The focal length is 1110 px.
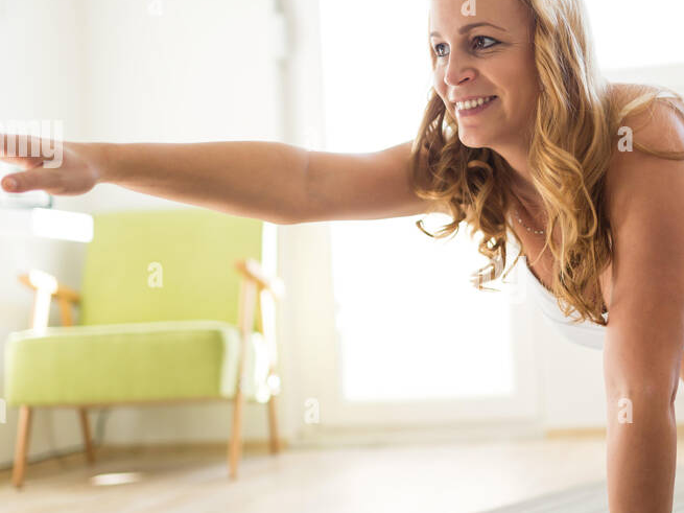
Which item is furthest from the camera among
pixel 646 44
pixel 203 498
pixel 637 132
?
pixel 646 44

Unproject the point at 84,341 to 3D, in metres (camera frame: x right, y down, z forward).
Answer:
(-0.72, 0.24, 3.23)

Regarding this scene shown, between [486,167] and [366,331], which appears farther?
[366,331]

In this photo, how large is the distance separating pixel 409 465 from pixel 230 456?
58 centimetres

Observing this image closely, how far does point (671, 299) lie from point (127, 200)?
3329 millimetres

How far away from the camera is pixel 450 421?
12.7 feet

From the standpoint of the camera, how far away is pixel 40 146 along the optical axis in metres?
1.16

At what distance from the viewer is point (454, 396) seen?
3.86 meters

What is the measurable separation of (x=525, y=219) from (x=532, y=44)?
24cm

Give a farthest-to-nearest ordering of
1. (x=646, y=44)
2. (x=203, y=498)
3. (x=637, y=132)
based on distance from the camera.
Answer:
(x=646, y=44) → (x=203, y=498) → (x=637, y=132)

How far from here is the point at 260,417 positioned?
3.97m

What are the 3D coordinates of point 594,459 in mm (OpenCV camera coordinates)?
(734, 590, 3160)

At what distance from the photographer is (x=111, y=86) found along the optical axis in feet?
14.1

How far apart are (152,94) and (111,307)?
0.85 m

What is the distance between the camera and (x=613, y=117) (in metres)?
1.25

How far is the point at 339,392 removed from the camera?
3.98 meters

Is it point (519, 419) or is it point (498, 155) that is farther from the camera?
point (519, 419)

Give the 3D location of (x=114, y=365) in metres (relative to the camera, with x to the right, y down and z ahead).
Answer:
(-0.63, 0.31, 3.20)

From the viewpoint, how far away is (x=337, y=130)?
13.3 ft

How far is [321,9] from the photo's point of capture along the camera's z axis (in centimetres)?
408

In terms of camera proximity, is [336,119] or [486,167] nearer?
[486,167]

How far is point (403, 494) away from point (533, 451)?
844 mm

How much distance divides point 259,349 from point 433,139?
217 centimetres
